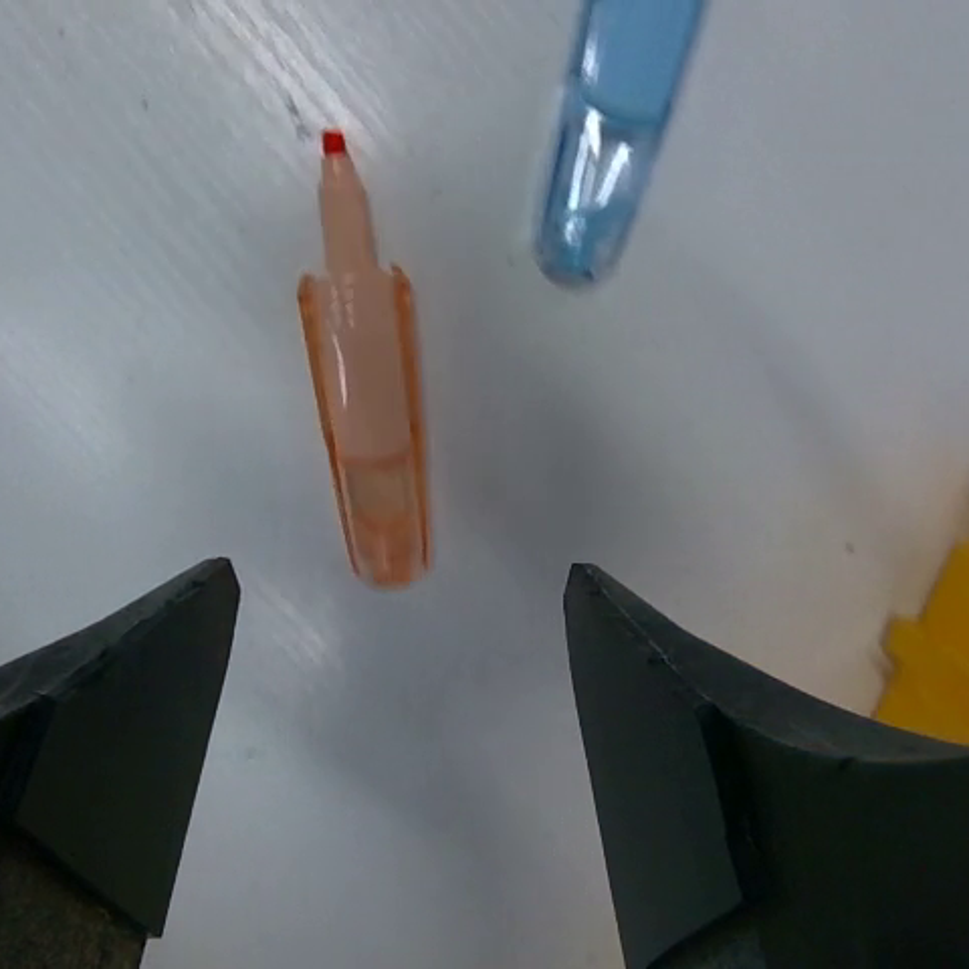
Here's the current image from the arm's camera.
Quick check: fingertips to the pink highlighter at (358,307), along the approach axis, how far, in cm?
Roughly 7.1 centimetres.

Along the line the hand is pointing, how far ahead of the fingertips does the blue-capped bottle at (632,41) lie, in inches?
4.0 inches forward.

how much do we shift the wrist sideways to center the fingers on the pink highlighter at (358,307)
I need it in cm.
Probably 1.1 centimetres left.

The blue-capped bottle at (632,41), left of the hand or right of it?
Right.

